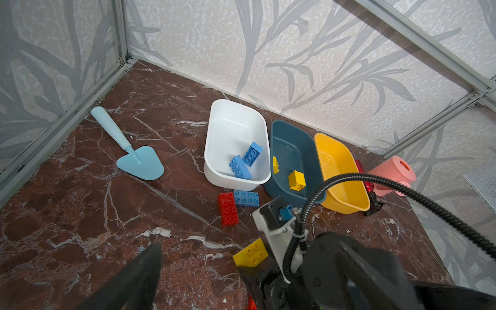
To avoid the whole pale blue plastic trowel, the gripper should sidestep right.
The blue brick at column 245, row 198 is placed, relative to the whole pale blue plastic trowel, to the right in this shot.
